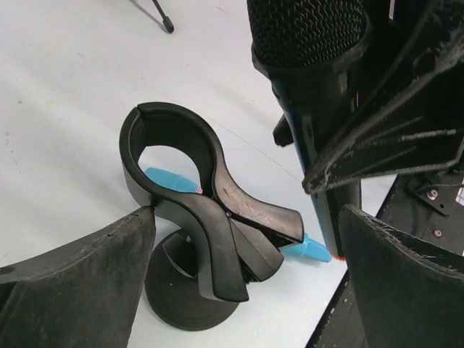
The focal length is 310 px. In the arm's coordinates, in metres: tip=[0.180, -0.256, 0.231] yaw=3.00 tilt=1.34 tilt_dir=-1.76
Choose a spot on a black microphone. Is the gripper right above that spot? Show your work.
Black microphone: at (310, 32)
Where the gripper would land: (245, 217)
Error right in the image ≈ 0.013 m
Error up in the image ≈ 0.048 m
Image right, in the arm's axes = (cos(yaw), sin(yaw)) = (cos(3.00), sin(3.00)) = (-0.990, 0.141)
Image up, in the arm's axes = (-sin(yaw), cos(yaw)) = (-0.141, -0.990)
Move = error right × image right + error up × image up = 0.013 × (-0.990, 0.141) + 0.048 × (-0.141, -0.990) = (-0.020, -0.046) m
Target = tip + move = (0.180, -0.256) + (-0.020, -0.046) = (0.160, -0.302) m
Distance to move = √((-0.020)² + (-0.046)²) = 0.050 m
Lined up (within 0.02 m)? 0.050 ≥ 0.02, so no
